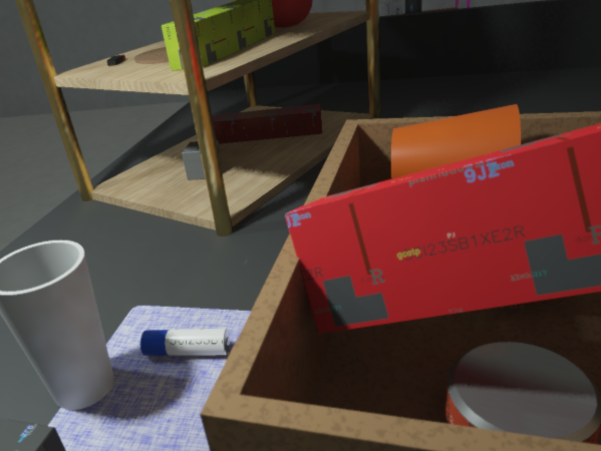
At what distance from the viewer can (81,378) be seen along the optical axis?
1.225 feet

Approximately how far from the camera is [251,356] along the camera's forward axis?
25.1cm

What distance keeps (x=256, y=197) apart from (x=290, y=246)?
328 millimetres

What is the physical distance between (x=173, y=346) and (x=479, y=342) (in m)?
0.237

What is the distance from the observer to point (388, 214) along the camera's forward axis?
0.990ft

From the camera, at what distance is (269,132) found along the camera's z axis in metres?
0.836

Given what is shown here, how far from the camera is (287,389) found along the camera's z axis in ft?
1.007

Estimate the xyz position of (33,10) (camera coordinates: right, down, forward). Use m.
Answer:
(-0.315, -0.254, 0.617)

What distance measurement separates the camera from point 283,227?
0.610 metres

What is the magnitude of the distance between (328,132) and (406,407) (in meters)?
0.544

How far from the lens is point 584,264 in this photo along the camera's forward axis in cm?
27.5

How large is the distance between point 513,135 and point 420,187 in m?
0.164

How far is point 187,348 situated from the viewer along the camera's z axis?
0.417 m

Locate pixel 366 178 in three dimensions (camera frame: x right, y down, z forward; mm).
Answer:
(67, -48, 554)

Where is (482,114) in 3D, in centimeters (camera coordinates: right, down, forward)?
(14.5, -8.9, 44.3)

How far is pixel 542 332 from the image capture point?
1.371 ft
